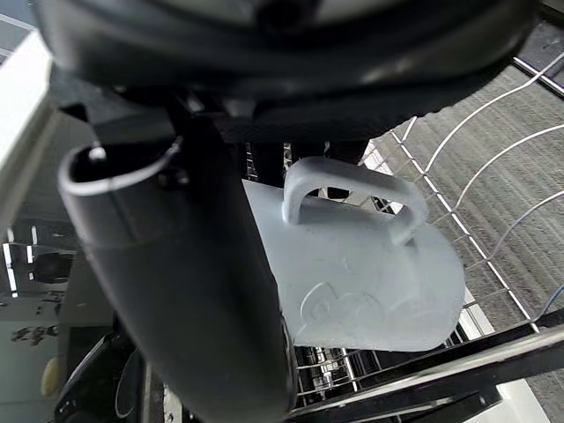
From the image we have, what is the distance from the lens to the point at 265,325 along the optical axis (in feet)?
0.223

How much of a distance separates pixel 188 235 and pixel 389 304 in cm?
8.6

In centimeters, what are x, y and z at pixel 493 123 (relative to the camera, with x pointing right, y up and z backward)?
(47.1, 21.2, -59.3)

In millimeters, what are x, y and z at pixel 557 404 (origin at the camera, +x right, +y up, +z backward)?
(435, -298, -401)

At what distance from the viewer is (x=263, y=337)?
0.068m

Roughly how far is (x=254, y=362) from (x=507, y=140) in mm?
726

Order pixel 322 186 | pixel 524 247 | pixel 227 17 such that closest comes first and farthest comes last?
pixel 227 17 < pixel 322 186 < pixel 524 247

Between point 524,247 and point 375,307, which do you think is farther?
point 524,247

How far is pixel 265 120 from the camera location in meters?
0.060

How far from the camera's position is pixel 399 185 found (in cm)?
9.6

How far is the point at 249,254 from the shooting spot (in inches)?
2.42

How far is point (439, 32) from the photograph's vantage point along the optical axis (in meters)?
0.044

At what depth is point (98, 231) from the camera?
4.6 cm

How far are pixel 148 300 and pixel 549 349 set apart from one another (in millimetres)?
176

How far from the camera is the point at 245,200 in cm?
6.3

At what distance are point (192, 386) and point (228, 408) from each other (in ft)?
0.045

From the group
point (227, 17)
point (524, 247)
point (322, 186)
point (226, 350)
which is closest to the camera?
point (227, 17)

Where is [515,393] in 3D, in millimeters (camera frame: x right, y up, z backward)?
(364, -279, -410)

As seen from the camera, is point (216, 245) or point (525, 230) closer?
point (216, 245)

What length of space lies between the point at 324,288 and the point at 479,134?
28.03 inches

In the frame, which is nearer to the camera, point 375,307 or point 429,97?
point 429,97

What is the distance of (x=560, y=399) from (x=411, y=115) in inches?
24.14

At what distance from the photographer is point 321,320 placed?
97 mm
